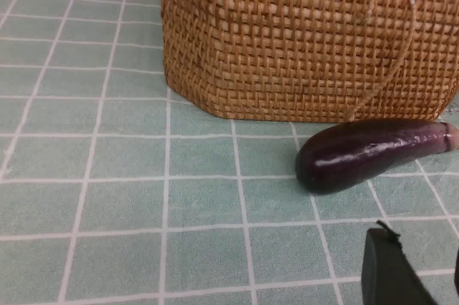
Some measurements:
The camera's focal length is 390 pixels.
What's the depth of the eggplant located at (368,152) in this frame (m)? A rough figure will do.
About 0.26 m.

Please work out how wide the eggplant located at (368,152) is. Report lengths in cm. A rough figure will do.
That'd be about 4 cm.

